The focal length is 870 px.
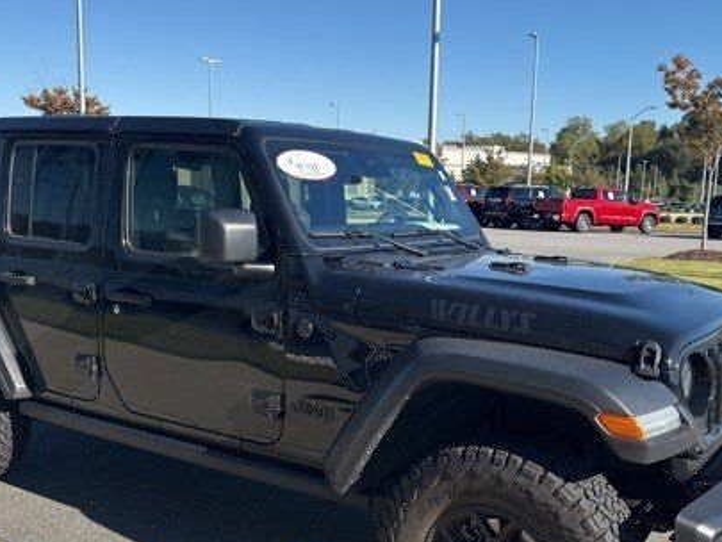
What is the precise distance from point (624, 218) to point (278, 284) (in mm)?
30487

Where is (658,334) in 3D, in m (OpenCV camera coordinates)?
(0.92, 0.20, 2.68)

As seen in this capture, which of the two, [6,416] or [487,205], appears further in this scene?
[487,205]

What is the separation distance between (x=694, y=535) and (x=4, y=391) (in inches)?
125

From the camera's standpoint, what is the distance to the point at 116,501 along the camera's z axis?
4437 mm

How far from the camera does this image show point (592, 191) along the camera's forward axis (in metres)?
31.1

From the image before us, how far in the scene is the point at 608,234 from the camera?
100 feet

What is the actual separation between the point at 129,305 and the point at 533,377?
1899 millimetres

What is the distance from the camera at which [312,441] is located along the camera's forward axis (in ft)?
10.5

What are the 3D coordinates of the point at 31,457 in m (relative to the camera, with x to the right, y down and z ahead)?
(-1.96, 1.11, 5.11)

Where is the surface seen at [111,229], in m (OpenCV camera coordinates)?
(-1.10, -0.18, 3.84)

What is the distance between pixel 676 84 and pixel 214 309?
57.2ft

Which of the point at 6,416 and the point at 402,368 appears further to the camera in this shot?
the point at 6,416

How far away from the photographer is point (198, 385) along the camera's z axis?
353 cm

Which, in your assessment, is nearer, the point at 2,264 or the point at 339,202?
the point at 339,202

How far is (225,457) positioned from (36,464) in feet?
6.79

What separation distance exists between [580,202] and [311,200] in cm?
2789

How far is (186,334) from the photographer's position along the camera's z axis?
11.5ft

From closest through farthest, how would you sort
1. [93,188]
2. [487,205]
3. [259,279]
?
[259,279]
[93,188]
[487,205]

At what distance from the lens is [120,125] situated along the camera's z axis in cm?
389

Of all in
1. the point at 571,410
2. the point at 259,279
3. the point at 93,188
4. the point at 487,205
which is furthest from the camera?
the point at 487,205

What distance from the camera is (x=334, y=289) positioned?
3.15 m

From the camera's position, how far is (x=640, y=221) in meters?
32.3
